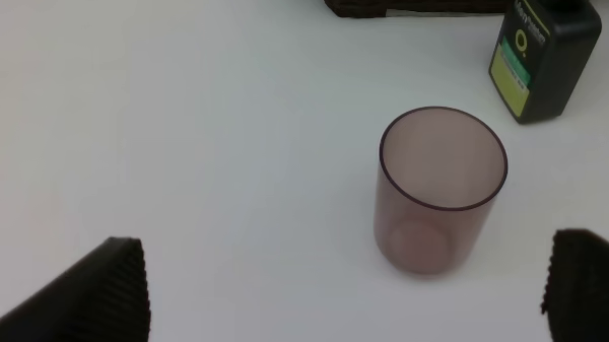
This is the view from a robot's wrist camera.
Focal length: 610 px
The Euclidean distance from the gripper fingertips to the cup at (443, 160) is 26.4 cm.
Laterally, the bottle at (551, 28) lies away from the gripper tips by 13.8 cm to the right.
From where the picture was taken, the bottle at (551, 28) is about 39.1 cm away.
